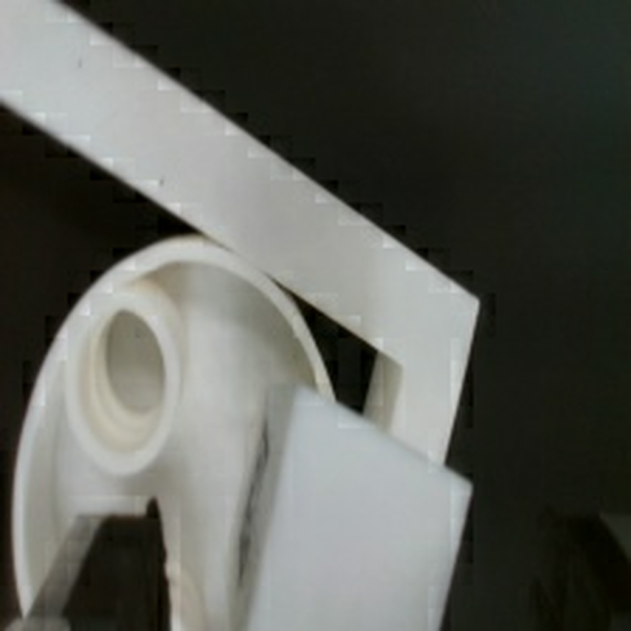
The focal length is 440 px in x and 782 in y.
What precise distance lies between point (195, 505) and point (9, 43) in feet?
0.32

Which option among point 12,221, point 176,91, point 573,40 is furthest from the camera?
point 573,40

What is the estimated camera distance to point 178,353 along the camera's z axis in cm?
13.6

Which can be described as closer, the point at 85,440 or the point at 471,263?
the point at 85,440

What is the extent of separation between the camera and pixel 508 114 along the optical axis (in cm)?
16.9

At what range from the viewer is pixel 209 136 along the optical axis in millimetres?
128

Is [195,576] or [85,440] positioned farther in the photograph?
[195,576]

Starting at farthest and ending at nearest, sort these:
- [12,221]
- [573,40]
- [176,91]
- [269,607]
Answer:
[573,40] → [12,221] → [176,91] → [269,607]

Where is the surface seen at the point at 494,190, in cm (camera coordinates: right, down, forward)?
(6.7, -2.6, 17.0)

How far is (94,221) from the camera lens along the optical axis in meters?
0.15

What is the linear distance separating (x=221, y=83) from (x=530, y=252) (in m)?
0.12

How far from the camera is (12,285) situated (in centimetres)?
15.1

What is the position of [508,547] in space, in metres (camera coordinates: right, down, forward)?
(0.078, 0.055, 0.184)

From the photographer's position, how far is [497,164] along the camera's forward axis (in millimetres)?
170

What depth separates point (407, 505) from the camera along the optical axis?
0.08 meters

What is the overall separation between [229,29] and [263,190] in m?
0.04

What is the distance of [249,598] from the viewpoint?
0.268 feet

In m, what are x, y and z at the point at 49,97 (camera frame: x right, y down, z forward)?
(-0.073, -0.032, 0.120)

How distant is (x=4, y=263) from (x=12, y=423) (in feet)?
0.10

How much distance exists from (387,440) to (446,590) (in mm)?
20

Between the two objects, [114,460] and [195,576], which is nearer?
[114,460]

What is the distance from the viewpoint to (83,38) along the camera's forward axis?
120 millimetres
